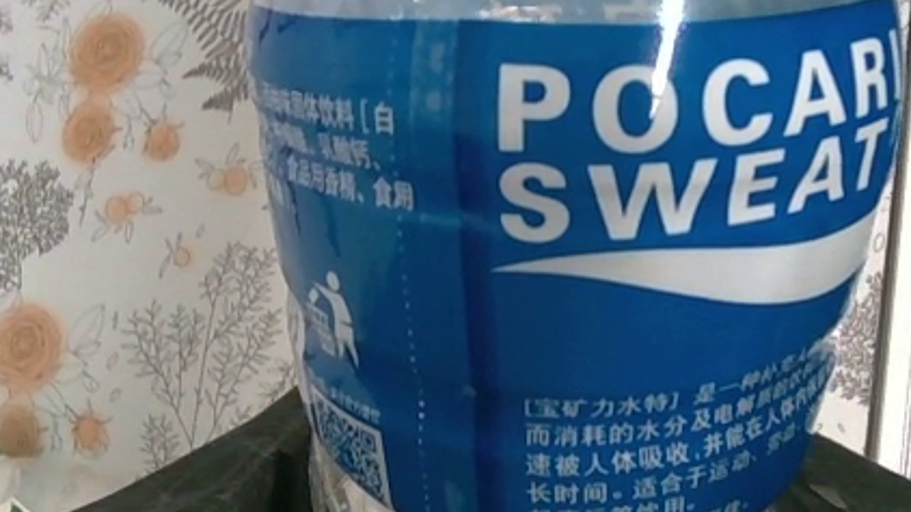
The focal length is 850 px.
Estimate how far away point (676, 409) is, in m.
0.07
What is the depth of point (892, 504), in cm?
8.2
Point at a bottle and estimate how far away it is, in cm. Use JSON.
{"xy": [575, 39], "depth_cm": 6.0}
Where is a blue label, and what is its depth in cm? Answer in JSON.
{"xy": [570, 243], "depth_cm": 6.4}
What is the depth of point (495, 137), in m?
0.06
